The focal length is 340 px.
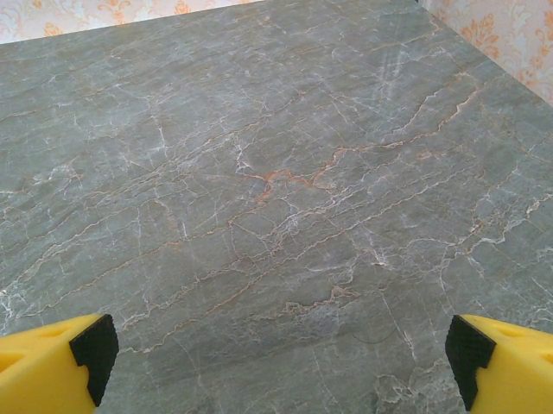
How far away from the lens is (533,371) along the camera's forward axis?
63mm

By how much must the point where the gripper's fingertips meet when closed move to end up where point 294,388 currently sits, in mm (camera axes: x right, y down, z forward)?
(5, 40, 43)

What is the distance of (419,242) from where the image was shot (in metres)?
0.17

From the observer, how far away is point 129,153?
0.748 ft

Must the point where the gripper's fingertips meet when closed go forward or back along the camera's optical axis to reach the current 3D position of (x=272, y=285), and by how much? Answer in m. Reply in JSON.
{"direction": "forward", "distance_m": 0.071}

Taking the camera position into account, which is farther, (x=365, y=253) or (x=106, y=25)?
(x=106, y=25)

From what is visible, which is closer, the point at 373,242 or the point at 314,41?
the point at 373,242

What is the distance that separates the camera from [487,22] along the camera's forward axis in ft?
1.09

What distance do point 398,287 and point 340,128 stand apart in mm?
119

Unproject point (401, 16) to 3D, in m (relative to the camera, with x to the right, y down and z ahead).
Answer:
(0.120, -0.186, 0.332)

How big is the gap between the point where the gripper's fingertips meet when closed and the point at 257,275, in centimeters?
7.6

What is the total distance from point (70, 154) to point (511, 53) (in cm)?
38.6

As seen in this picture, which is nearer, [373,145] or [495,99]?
[373,145]

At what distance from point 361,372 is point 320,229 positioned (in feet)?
0.24

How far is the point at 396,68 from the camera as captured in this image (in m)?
0.28

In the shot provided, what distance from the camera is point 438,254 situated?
17.0 centimetres

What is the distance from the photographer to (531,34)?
29.5cm

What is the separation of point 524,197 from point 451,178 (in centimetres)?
3.9

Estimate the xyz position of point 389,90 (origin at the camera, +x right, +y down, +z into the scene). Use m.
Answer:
(0.084, -0.088, 0.258)

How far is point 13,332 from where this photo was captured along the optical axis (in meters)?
0.16

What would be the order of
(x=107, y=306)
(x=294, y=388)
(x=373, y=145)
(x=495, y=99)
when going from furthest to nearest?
(x=495, y=99) → (x=373, y=145) → (x=107, y=306) → (x=294, y=388)

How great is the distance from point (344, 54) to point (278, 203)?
172 mm

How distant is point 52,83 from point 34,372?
303 mm

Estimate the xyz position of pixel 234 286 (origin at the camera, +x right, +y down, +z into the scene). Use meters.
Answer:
(-0.022, 0.040, 0.165)

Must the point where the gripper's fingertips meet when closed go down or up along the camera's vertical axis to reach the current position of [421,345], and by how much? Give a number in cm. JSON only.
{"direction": "down", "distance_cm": 2.6}

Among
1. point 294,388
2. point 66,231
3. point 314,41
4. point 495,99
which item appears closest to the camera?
point 294,388

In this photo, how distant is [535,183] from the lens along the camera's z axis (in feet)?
0.64
